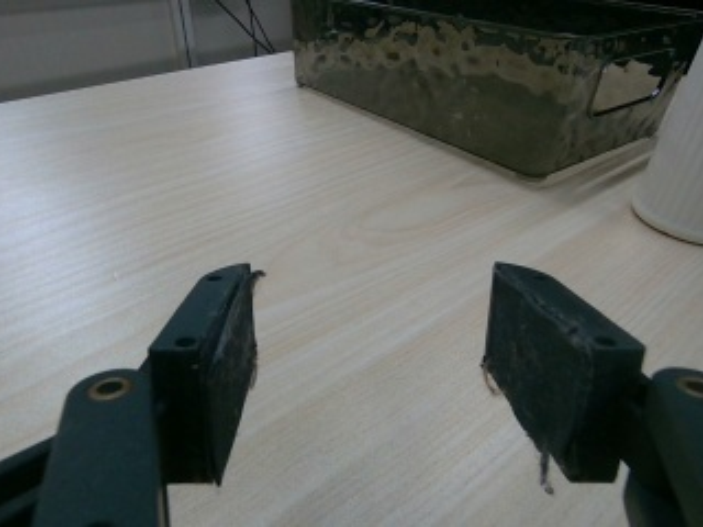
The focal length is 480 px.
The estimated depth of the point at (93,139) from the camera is 390 mm.
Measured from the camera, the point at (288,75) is 564 mm away.
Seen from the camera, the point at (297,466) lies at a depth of 149 mm.
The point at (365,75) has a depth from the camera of 442 mm.
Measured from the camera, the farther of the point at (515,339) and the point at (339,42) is the point at (339,42).
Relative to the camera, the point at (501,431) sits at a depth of 163 mm.
